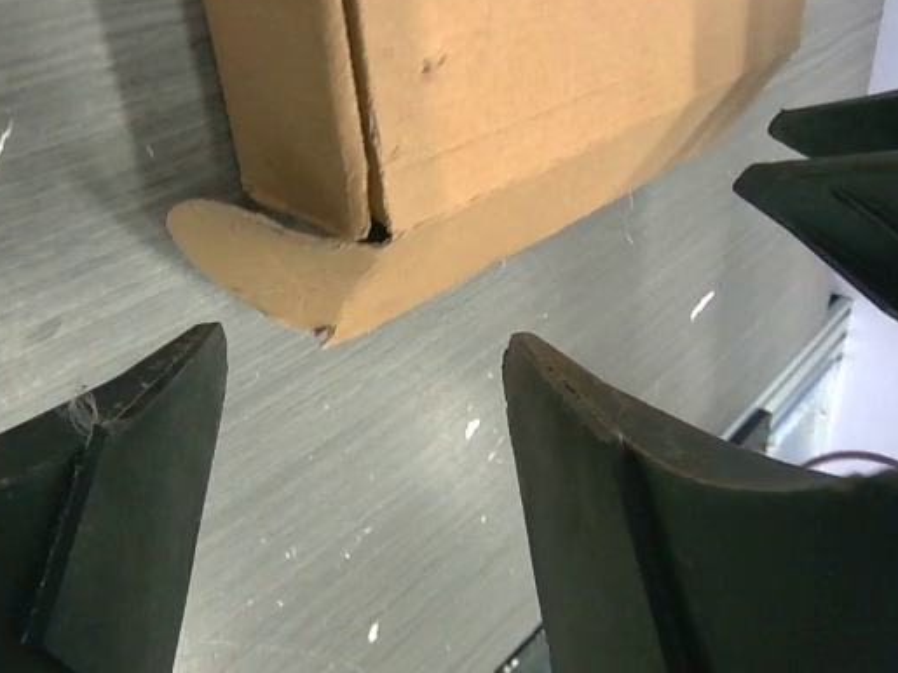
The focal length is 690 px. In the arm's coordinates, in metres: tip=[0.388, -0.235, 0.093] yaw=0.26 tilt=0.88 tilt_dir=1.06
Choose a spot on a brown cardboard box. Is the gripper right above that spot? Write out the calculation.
Brown cardboard box: at (478, 32)
Spot straight below the gripper: (247, 280)
Error right in the image ~ 0.048 m
Error up in the image ~ 0.065 m
Image right, in the arm's axes = (cos(yaw), sin(yaw)) = (cos(0.26), sin(0.26)) = (0.966, 0.257)
Image up, in the arm's axes = (-sin(yaw), cos(yaw)) = (-0.257, 0.966)
Move = error right * image right + error up * image up = 0.048 * (0.966, 0.257) + 0.065 * (-0.257, 0.966) = (0.030, 0.075) m
New position = tip + move = (0.388, -0.235) + (0.030, 0.075) = (0.418, -0.160) m
Length of the move = sqrt(0.030**2 + 0.075**2) = 0.081 m
Lined up (within 0.02 m)? 0.081 >= 0.02, so no
